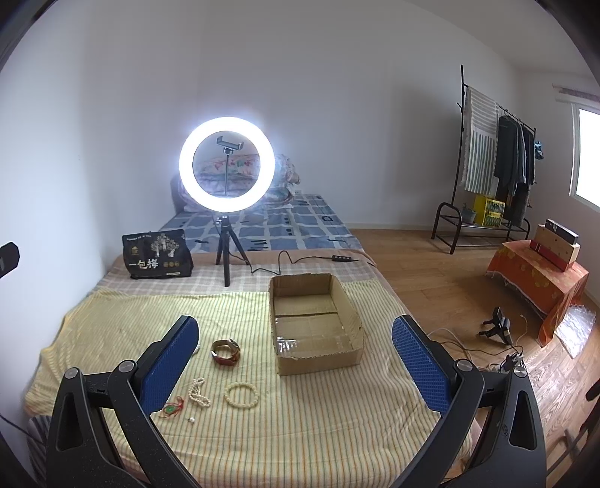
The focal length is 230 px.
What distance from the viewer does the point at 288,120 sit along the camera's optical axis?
1622 mm

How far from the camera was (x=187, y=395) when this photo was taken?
324 mm

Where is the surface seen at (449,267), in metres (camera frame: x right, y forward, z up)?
(1.135, 1.432, -0.131)

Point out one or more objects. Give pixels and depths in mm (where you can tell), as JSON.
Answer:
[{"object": "watch", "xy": [225, 351], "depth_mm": 432}, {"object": "clothes rack", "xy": [494, 161]}, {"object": "orange-covered table", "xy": [537, 277]}, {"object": "empty cardboard box", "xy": [314, 322], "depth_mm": 518}]

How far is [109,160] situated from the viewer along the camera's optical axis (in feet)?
2.020

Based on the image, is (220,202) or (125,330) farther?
(220,202)

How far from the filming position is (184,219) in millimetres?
1249

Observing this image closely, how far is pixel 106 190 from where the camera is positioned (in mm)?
624

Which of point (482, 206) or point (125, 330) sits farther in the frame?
point (482, 206)

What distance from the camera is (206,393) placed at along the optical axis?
335 millimetres

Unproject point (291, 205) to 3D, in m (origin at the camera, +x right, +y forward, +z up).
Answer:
(-0.026, 1.504, 0.294)

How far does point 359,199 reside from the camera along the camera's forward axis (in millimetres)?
1957

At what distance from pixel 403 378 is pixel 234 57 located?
7.037 feet

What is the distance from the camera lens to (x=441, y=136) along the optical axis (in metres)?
1.711

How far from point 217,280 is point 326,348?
0.395m

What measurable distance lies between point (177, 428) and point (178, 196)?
1.364 meters

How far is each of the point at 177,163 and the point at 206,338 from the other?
4.191 ft

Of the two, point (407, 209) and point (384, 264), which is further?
point (407, 209)
